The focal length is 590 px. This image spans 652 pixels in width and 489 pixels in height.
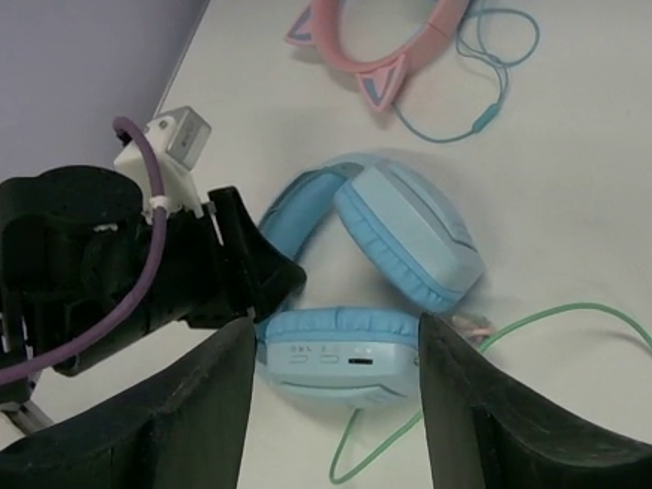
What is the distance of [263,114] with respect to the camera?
61.6 cm

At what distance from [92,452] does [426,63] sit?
47.9 cm

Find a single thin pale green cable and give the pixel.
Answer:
(588, 306)

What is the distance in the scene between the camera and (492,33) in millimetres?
470

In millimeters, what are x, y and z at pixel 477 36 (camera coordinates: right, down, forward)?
(123, -169, 478)

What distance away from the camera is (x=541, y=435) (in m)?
0.07

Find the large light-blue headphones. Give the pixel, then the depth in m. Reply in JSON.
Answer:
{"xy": [391, 242], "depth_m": 0.357}

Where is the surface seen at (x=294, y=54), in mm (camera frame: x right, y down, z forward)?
(-32, -196, 618)

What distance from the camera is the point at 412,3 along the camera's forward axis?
21.05 inches

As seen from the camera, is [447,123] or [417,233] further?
[447,123]

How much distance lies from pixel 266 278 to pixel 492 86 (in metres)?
0.23

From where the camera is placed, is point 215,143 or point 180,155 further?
point 215,143

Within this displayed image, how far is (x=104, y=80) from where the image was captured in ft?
2.50

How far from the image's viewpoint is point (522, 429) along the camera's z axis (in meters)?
0.08

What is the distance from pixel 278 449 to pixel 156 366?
0.18 metres

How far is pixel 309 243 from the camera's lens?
1.691ft

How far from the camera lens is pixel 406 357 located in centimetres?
34.1

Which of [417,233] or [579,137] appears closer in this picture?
[417,233]

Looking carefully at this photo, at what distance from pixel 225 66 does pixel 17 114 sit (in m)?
0.25
